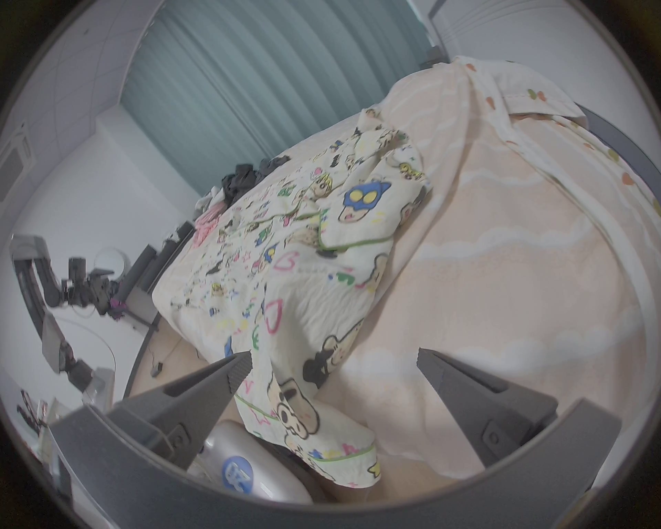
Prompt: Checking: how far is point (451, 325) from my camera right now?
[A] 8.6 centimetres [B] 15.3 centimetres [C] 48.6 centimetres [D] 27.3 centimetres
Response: [A] 8.6 centimetres

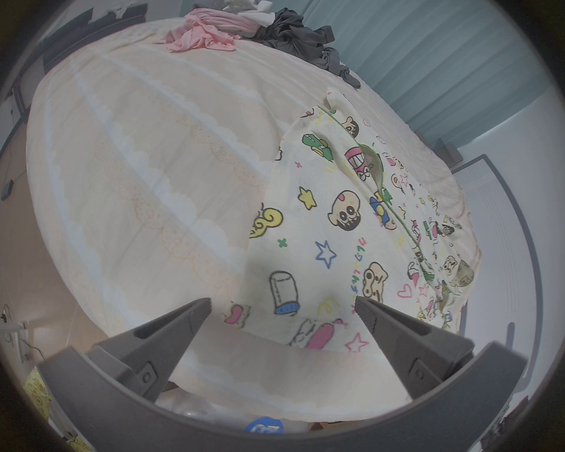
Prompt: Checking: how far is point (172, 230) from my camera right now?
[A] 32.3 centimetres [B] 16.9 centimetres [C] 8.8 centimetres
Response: [C] 8.8 centimetres

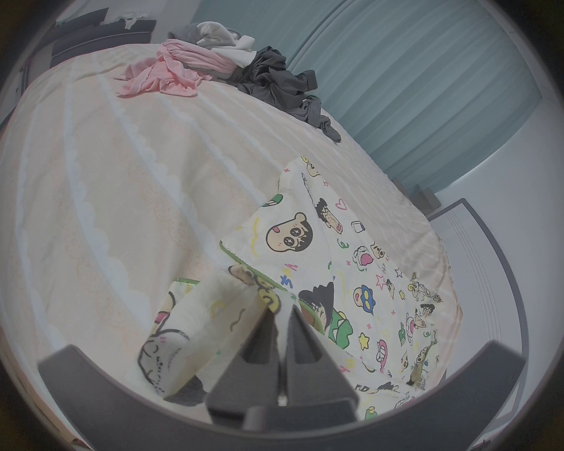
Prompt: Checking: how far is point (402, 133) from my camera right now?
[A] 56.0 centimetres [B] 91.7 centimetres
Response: [B] 91.7 centimetres

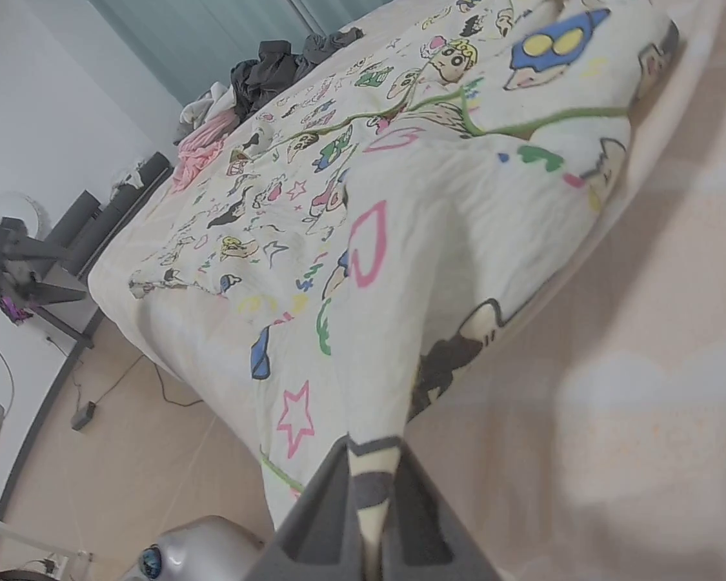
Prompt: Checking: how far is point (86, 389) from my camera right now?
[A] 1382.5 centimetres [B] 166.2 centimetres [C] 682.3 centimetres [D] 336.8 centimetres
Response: [B] 166.2 centimetres

